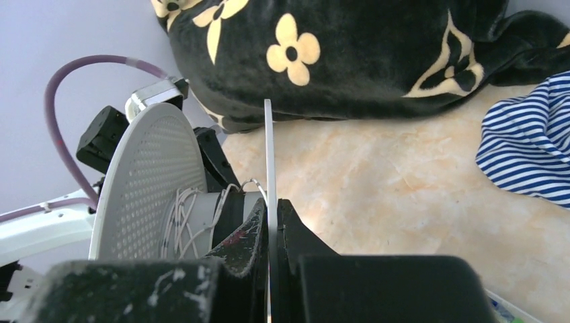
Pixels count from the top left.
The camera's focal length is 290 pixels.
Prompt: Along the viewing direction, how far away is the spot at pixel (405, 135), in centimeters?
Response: 48.8cm

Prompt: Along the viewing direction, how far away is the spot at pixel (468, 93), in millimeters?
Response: 436mm

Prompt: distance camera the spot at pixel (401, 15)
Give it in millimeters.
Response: 358mm

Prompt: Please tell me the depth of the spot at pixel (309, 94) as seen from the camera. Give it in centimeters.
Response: 50.7cm

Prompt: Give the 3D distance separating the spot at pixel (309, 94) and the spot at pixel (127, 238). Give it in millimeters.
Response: 424mm

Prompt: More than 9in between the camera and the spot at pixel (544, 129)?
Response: yes

